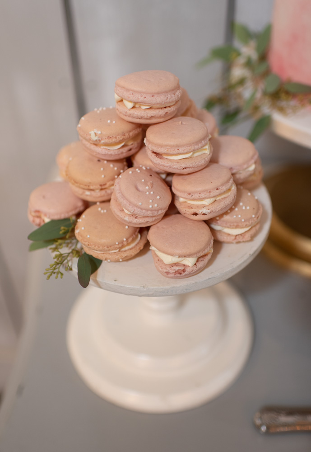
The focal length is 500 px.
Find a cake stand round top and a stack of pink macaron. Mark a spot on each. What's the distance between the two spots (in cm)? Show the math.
Cake stand round top: pixel (162, 286), depth ≈ 32.8 cm
Stack of pink macaron: pixel (153, 179), depth ≈ 33.5 cm
Offset in the image plane ≈ 7.0 cm
Depth offset = 33.5 - 32.8 = 0.7 cm
Straight-line distance = √(offset in the image plane² + depth offset²) = √(7.0² + 0.7²) = 7.0 cm
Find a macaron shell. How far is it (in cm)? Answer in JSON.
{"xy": [149, 87], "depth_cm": 32.0}
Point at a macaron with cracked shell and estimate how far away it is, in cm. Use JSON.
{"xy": [108, 234], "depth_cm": 34.0}
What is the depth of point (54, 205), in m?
0.372
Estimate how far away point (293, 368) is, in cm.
42.7
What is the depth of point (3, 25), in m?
0.522
